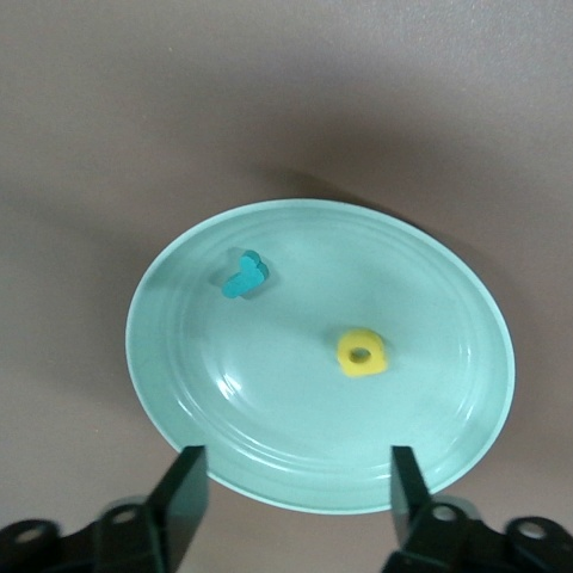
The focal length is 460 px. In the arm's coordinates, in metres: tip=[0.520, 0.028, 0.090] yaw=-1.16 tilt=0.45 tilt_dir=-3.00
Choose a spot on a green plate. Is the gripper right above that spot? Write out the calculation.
Green plate: pixel (443, 299)
Going straight down, the gripper lands at: (328, 323)
Error right in the image ≈ 0.056 m
Error up in the image ≈ 0.021 m
Image right, in the arm's axes = (cos(yaw), sin(yaw)) = (cos(-1.16), sin(-1.16)) = (0.399, -0.917)
Image up, in the arm's axes = (-sin(yaw), cos(yaw)) = (0.917, 0.399)
Move = error right × image right + error up × image up = 0.056 × (0.399, -0.917) + 0.021 × (0.917, 0.399) = (0.042, -0.043) m
New position = tip + move = (0.520, 0.028) + (0.042, -0.043) = (0.562, -0.015) m
Distance to move = √(0.042² + (-0.043)²) = 0.060 m
Lined up (within 0.02 m)? 0.060 ≥ 0.02, so no
